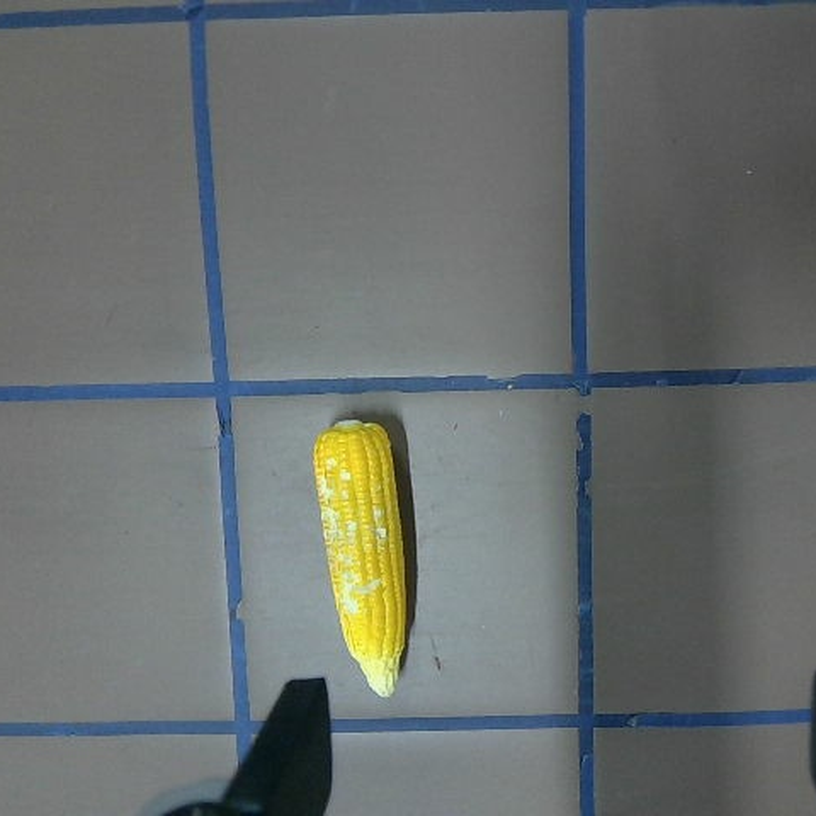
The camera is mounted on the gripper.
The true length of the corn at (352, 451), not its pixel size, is 7.3 inches.
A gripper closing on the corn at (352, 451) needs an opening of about 1.8 inches.
